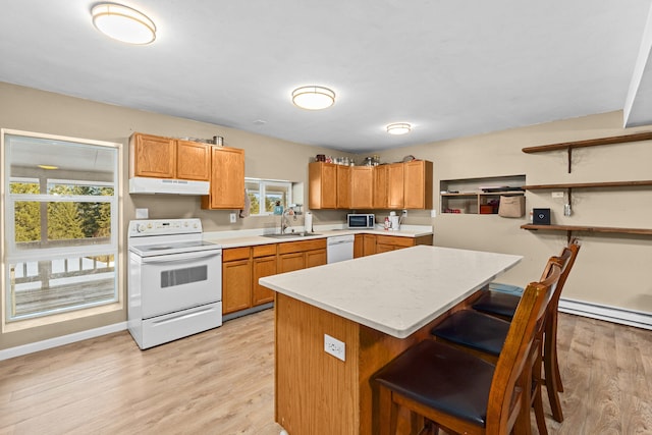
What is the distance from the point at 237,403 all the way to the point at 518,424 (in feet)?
5.52

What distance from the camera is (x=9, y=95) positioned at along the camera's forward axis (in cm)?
264

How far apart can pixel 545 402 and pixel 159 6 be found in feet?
11.8

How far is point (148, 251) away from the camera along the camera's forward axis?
9.50 ft

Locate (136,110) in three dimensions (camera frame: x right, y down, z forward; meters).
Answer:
(-2.17, -1.22, 3.33)

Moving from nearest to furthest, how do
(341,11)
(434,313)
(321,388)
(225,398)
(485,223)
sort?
(434,313) < (321,388) < (341,11) < (225,398) < (485,223)

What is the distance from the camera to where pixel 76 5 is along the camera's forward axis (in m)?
1.67

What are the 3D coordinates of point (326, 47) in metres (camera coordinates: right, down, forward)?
(0.00, -1.23, 2.11)

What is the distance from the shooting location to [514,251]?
4.13m

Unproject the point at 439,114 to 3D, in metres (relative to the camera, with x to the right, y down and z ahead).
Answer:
(1.38, -1.25, 3.55)

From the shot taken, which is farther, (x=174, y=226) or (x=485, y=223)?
(x=485, y=223)

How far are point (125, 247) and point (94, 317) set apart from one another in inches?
30.2

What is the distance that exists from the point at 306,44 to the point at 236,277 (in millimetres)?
2615

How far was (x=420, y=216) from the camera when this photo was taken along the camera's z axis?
17.0 ft

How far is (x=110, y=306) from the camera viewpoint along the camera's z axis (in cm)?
323

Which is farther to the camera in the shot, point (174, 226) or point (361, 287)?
point (174, 226)

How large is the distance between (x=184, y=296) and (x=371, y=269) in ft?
7.05

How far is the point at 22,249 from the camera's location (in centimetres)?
278

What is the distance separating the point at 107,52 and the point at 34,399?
2553 millimetres

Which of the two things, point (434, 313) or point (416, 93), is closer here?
point (434, 313)

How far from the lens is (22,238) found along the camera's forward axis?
9.20ft

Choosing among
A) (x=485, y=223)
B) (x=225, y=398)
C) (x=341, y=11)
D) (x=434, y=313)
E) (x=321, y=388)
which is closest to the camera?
(x=434, y=313)

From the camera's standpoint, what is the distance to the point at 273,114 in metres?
3.55
